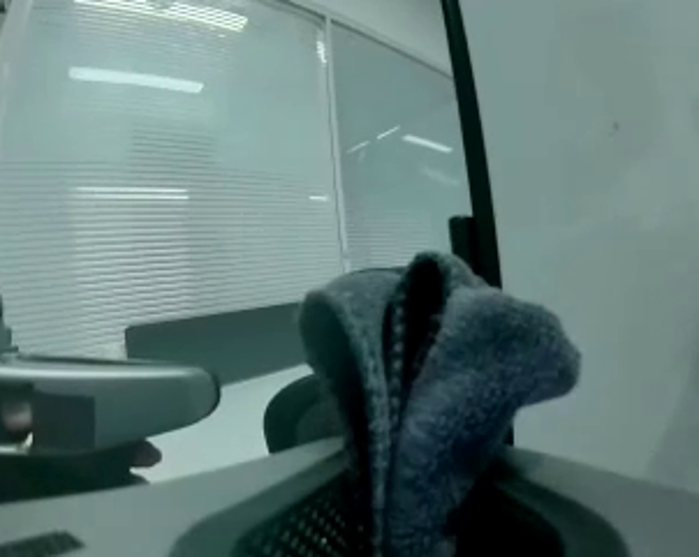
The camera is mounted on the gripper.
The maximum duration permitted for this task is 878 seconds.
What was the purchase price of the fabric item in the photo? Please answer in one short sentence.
The purchase price cannot be determined from the photo.

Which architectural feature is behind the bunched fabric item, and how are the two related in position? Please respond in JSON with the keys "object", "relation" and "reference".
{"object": "glass partition with blinds", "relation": "behind", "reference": "bunched fabric item"}

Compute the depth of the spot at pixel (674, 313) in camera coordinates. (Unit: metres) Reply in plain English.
It's roughly 0.164 meters from the lens.

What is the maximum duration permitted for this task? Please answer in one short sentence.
The maximum permitted duration is 878 seconds.

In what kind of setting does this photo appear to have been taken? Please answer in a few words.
An indoor, office-like room

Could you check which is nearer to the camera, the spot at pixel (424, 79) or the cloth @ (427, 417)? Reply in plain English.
The cloth @ (427, 417) is nearer.

